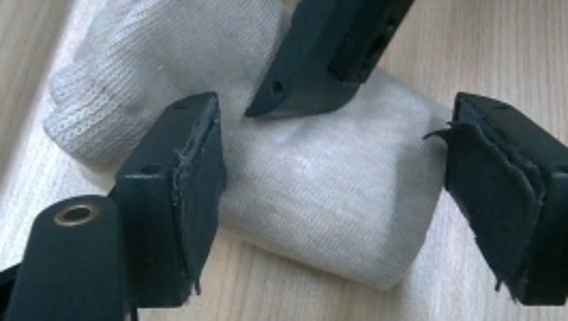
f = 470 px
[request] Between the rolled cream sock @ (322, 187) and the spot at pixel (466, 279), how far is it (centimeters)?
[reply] roughly 5.0 cm
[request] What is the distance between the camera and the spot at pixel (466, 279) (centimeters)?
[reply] roughly 11.9 cm
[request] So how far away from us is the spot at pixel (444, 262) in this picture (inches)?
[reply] roughly 4.7 in
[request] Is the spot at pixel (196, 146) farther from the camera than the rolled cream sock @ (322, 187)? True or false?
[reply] false
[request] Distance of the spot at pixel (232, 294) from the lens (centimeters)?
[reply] roughly 11.6 cm
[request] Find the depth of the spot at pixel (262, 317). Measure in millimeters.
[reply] roughly 115 mm
